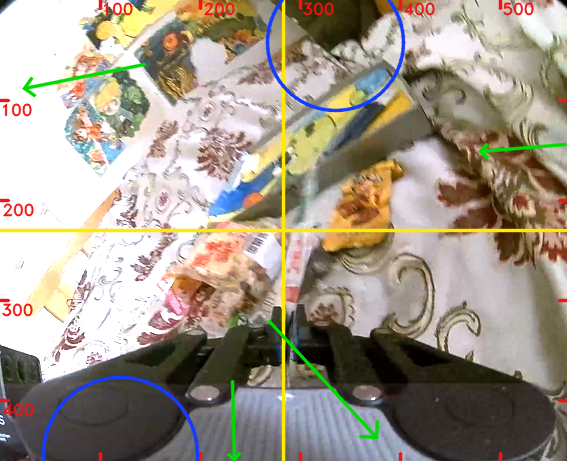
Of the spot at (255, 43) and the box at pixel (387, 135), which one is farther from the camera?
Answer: the spot at (255, 43)
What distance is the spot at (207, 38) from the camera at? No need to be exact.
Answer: about 0.93 meters
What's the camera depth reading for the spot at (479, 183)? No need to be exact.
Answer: about 0.17 meters
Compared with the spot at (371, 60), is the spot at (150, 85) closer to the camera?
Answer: no
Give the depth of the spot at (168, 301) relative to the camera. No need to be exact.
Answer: about 0.34 meters
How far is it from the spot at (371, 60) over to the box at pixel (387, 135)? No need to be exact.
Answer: about 0.31 meters
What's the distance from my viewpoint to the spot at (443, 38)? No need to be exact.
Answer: about 0.24 meters
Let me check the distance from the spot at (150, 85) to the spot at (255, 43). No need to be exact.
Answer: about 0.49 meters
